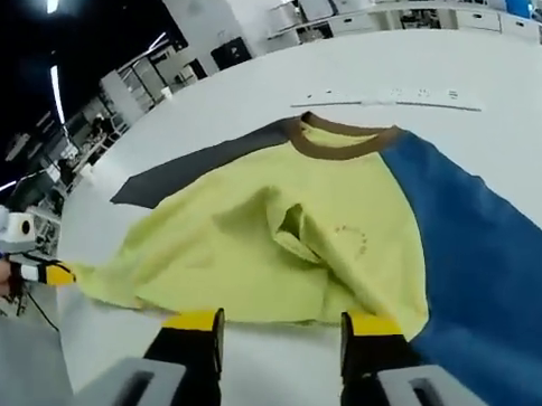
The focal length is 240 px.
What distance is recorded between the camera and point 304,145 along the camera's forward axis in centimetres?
26.0

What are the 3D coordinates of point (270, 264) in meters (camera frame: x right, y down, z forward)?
(0.000, 0.045, 0.168)

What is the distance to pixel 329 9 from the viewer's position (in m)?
1.533

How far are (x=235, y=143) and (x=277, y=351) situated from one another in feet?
0.971

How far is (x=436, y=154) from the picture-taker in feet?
0.555

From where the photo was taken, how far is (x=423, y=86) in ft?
0.849

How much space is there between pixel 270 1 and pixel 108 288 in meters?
3.198

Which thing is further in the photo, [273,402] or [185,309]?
[185,309]

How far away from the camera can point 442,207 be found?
138mm

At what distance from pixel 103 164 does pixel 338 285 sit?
3.940 ft

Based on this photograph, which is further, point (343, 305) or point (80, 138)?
point (80, 138)

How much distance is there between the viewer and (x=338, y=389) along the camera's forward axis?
3.84 inches

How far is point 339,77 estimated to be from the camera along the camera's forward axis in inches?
15.29

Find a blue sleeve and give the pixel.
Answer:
(491,261)

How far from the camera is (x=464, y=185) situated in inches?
5.43

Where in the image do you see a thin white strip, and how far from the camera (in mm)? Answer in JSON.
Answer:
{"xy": [390, 95], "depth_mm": 276}

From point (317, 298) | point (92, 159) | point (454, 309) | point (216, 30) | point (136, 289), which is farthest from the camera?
point (92, 159)

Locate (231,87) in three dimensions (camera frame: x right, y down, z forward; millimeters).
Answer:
(-129, -368, 685)

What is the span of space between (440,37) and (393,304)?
0.716m

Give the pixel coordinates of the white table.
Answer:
(535, 82)

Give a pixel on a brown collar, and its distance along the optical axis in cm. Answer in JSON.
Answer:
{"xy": [339, 138], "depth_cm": 24.0}
